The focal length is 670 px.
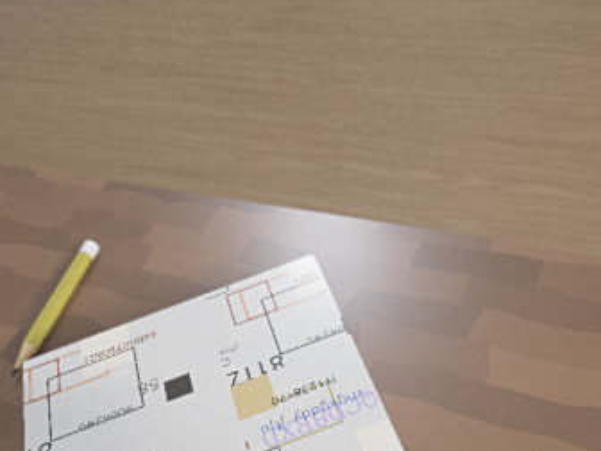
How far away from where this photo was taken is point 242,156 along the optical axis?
1.615 metres

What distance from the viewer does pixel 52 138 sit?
6.042ft

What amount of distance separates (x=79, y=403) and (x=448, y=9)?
71.02 inches

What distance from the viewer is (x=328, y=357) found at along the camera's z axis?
0.892 feet

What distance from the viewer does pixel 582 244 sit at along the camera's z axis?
4.015ft

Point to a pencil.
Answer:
[56, 303]

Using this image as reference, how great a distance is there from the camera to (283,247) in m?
0.365

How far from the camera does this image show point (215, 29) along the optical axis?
2081 mm

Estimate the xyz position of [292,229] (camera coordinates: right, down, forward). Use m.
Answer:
(-0.005, 0.003, 0.373)

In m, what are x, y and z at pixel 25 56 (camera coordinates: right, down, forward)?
(-0.885, -0.538, 2.218)

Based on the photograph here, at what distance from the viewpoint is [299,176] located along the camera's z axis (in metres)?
1.521

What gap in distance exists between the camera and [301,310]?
0.292 metres
